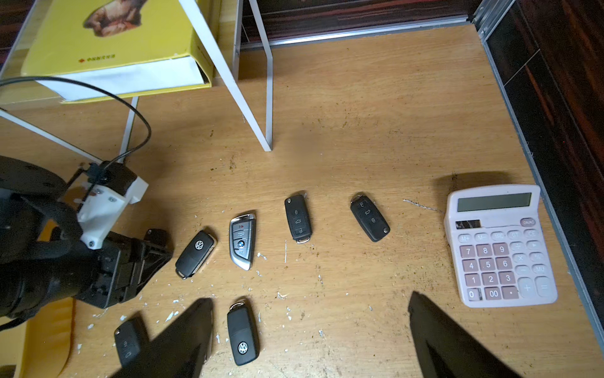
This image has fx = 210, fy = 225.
| nearer to lens (the pink calculator seen at [500, 246] / the spot at pixel [216, 137]) | The pink calculator seen at [500, 246]. |
| the spot at pixel [538, 135] camera depth | 35 centimeters. |
| camera depth of the spot at pixel [548, 282] | 27 centimeters. |
| the spot at pixel [444, 116] to the pink calculator seen at [500, 246] dist | 21 centimeters. |
| the spot at pixel [272, 359] vs the spot at pixel [329, 106] nearer camera | The spot at pixel [272, 359]. |
| the spot at pixel [368, 105] depth value | 40 centimeters. |
